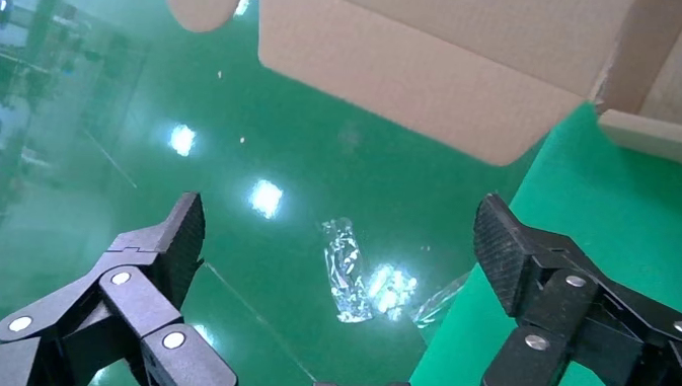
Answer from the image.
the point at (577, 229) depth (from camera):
0.26m
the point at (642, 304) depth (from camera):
0.11m
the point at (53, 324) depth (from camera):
0.09m
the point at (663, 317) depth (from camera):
0.10m
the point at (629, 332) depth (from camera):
0.10m
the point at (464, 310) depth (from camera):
0.30m
